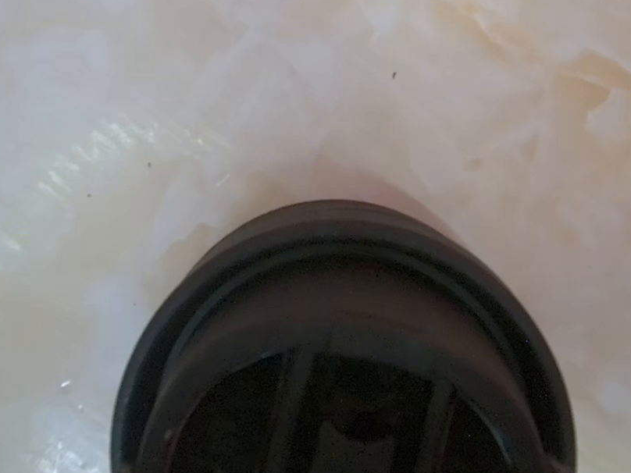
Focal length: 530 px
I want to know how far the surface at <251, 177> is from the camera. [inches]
4.9 inches
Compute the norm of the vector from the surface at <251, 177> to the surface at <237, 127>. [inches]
0.4 inches
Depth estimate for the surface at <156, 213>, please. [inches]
4.9 inches
